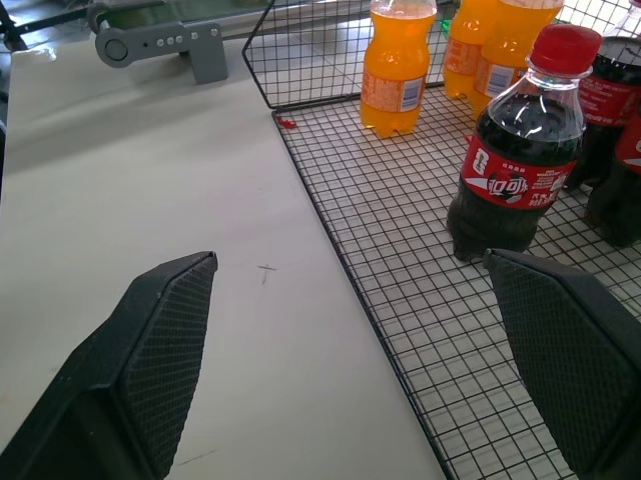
Give the pixel coordinates of a cola bottle.
Answer:
[516, 170]
Depth reading at the spot at pixel [460, 454] in inches?
Answer:
8.0 in
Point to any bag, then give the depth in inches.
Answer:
I can't tell, because I don't see any bag.
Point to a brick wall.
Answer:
There isn't a brick wall in this view.
